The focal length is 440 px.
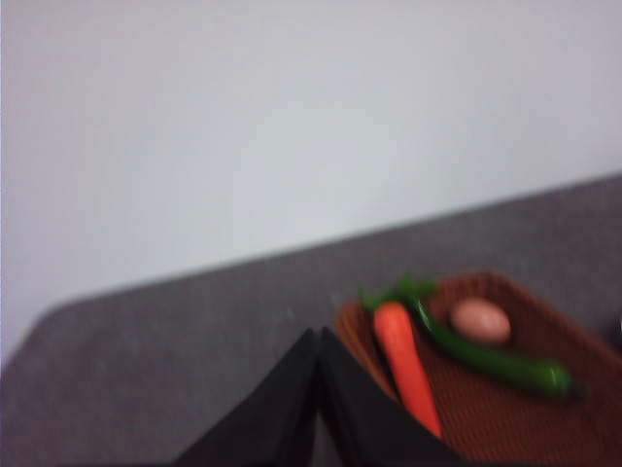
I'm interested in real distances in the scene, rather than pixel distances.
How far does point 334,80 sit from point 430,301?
1.273 ft

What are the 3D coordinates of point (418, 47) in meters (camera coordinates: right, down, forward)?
(0.158, -0.296, 0.702)

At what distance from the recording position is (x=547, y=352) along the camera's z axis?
0.409 m

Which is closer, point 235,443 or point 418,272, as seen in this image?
point 235,443

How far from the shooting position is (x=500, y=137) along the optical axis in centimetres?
79.4

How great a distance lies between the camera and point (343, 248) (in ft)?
2.510

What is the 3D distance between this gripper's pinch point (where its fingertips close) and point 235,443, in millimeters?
54

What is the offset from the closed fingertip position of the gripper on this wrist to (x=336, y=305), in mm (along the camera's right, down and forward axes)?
(24, 69, 481)

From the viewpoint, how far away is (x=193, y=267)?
0.753 meters

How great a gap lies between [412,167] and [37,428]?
0.646m

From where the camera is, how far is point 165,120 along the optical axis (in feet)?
2.159

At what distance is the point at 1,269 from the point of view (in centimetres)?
68.4

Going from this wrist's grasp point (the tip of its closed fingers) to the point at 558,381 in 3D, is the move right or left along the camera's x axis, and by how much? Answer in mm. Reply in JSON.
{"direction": "right", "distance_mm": 197}

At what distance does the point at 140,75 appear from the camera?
2.068ft

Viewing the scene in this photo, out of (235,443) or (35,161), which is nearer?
(235,443)

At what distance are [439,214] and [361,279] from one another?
26.1 centimetres

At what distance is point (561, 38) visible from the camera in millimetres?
750

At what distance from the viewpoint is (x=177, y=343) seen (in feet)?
1.918

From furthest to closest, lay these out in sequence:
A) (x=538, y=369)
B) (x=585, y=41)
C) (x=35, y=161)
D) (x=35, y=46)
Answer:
(x=585, y=41), (x=35, y=161), (x=35, y=46), (x=538, y=369)

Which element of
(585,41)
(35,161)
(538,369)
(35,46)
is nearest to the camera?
(538,369)

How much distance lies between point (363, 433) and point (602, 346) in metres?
0.379

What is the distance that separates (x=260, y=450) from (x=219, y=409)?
16.99 inches

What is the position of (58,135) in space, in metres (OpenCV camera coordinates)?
(-0.371, -0.141, 0.635)

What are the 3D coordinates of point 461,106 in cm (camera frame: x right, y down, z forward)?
(24.3, -21.7, 75.4)

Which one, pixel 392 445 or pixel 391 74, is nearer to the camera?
pixel 392 445

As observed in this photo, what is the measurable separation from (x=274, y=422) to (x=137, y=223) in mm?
688

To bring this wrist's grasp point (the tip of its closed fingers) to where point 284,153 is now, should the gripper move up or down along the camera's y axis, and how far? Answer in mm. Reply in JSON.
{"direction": "up", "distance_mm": 161}
